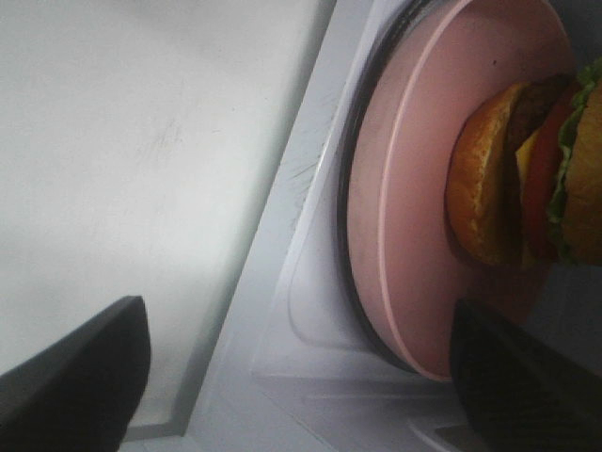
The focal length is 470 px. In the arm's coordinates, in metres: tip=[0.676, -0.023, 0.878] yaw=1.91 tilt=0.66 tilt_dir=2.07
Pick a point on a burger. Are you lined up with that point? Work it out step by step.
Burger: pixel (527, 180)
Spot straight below the gripper: (132, 221)
Gap right in the image ≈ 0.164 m
Gap up in the image ≈ 0.015 m
Image right, in the arm's axes = (cos(yaw), sin(yaw)) = (cos(1.91), sin(1.91)) = (-0.333, 0.943)
Image up, in the arm's axes = (-sin(yaw), cos(yaw)) = (-0.943, -0.333)
Move = gap right · image right + gap up · image up = 0.164 · (-0.333, 0.943) + 0.015 · (-0.943, -0.333) = (-0.069, 0.150) m
Target = tip + move = (0.676, -0.023) + (-0.069, 0.150) = (0.607, 0.127) m
Distance to move = √((-0.069)² + 0.150²) = 0.165 m
Lined up (within 0.02 m)? 0.165 ≥ 0.02, so no
